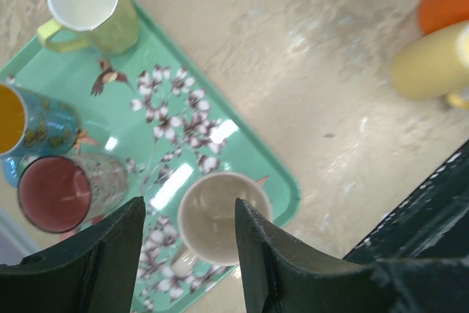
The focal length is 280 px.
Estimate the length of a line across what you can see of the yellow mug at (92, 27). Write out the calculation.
Physical span ~ 11.9 cm
Endpoints: (40, 27), (139, 27)
Span in the image = 139 - 40 = 99 px
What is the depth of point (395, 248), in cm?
39.8
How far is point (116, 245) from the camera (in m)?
0.10
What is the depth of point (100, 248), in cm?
8.4
